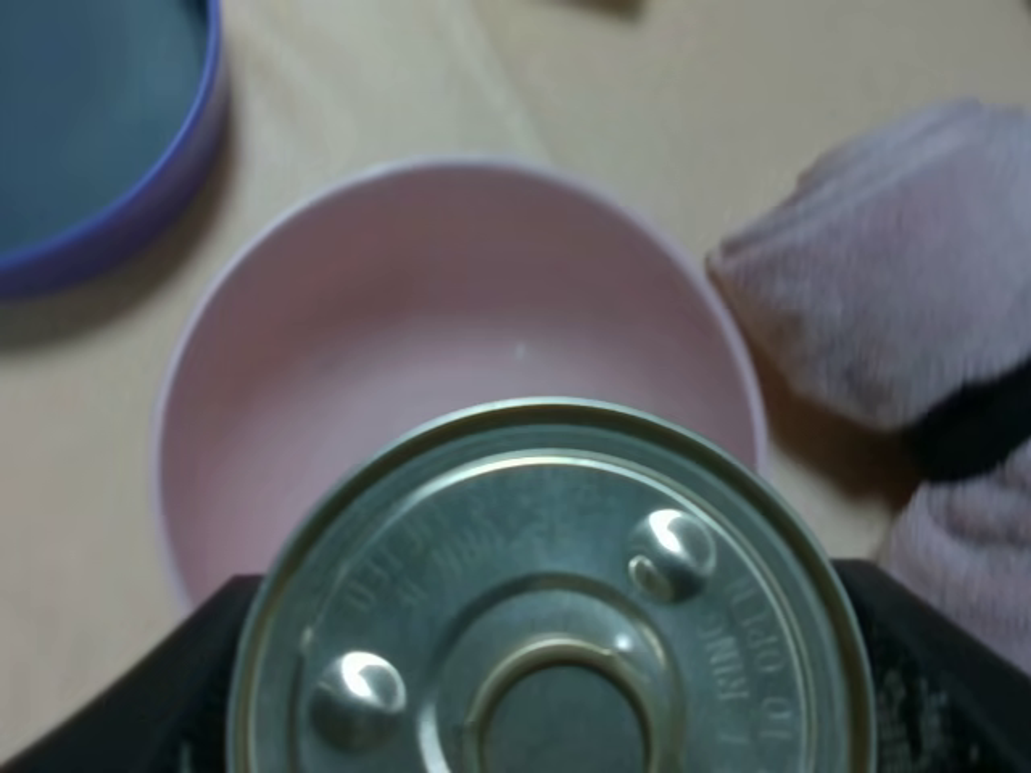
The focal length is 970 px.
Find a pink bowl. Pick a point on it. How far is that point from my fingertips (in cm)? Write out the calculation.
Where the fingertips would meet: at (550, 642), depth ≈ 12.0 cm
Pink bowl: at (434, 306), depth ≈ 29.6 cm
Forward = object depth − fingertip depth = 29.6 − 12.0 = 17.6 cm
Right of the fingertips ≈ -2.9 cm
Down from the fingertips ≈ -5.7 cm
Total distance = √(forward² + right² + down²) = √(17.6² + (-2.9)² + (-5.7)²) = 18.7 cm
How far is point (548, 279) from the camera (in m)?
0.286
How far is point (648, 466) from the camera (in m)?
0.101
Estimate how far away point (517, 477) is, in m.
0.098
